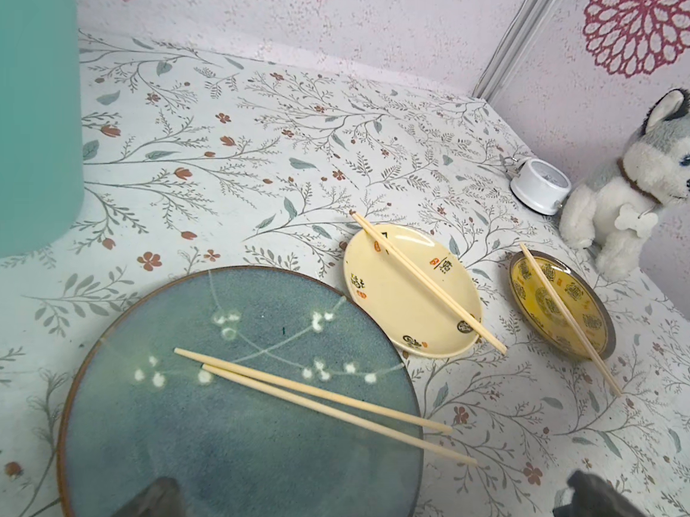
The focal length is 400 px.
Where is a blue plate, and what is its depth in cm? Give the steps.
Pixel: (298, 487)
Edge pixels: (59, 448), (416, 448)
Apparent size = 416 - 59 = 357 px
True size ≈ 19.5 cm
Depth = focal length * true size / apparent size = 400 * 19.5 / 357 = 21.8 cm
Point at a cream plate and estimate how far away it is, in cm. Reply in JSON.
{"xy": [417, 321], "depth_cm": 37.0}
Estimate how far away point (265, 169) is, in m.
0.41
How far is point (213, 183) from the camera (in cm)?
37.4
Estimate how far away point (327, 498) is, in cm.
24.2
